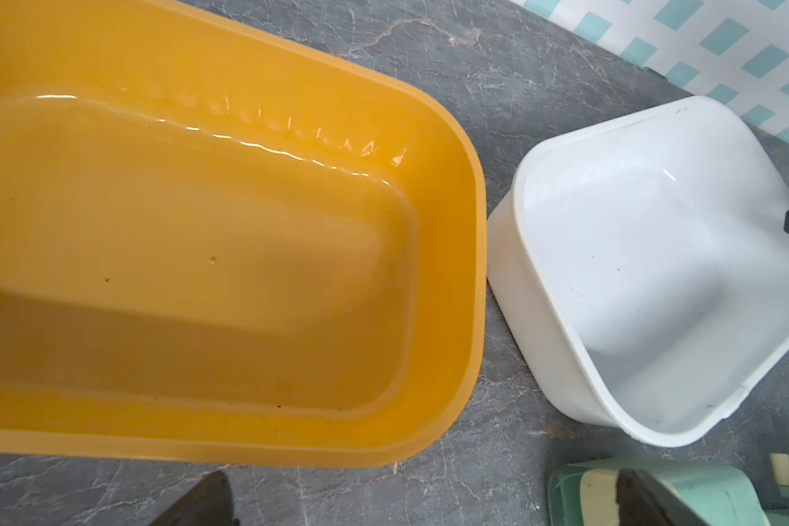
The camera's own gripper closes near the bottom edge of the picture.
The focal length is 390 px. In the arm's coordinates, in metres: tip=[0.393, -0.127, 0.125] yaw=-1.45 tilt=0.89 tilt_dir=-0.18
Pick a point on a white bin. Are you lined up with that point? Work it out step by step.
White bin: at (657, 288)
Where the gripper would land if lowered vertically: (342, 467)
Offset right in the image ~ 0.233 m
Offset up in the image ~ 0.114 m
Image right, in the arm's axes = (cos(yaw), sin(yaw)) = (cos(-1.45), sin(-1.45)) = (0.121, -0.993)
Image up, in the arm's axes = (-sin(yaw), cos(yaw)) = (0.993, 0.121)
Move = offset right * image right + offset up * image up = 0.233 * (0.121, -0.993) + 0.114 * (0.993, 0.121) = (0.141, -0.218) m
Target = tip + move = (0.393, -0.127) + (0.141, -0.218) = (0.534, -0.345) m
Length of the move = sqrt(0.141**2 + (-0.218)**2) = 0.260 m
Lined up (within 0.02 m)? 0.260 >= 0.02, so no
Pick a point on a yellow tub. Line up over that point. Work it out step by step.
Yellow tub: at (173, 215)
Where the gripper would land if lowered vertically: (342, 467)
Offset right in the image ~ -0.094 m
Offset up in the image ~ 0.111 m
Image right, in the arm's axes = (cos(yaw), sin(yaw)) = (cos(-1.45), sin(-1.45)) = (0.121, -0.993)
Image up, in the arm's axes = (-sin(yaw), cos(yaw)) = (0.993, 0.121)
Move = offset right * image right + offset up * image up = -0.094 * (0.121, -0.993) + 0.111 * (0.993, 0.121) = (0.099, 0.107) m
Target = tip + move = (0.393, -0.127) + (0.099, 0.107) = (0.492, -0.020) m
Length of the move = sqrt(0.099**2 + 0.107**2) = 0.146 m
Lined up to begin with (within 0.02 m)? 0.146 >= 0.02, so no
